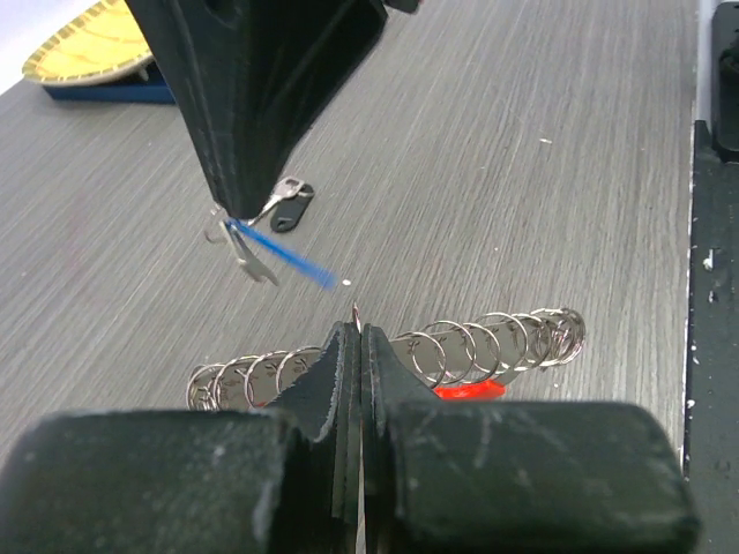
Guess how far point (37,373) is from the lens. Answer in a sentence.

Point (37,373) appears at a camera distance of 28.3 centimetres.

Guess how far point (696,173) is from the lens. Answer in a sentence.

Point (696,173) appears at a camera distance of 29.5 centimetres.

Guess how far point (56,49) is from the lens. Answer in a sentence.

Point (56,49) appears at a camera distance of 50.1 centimetres.

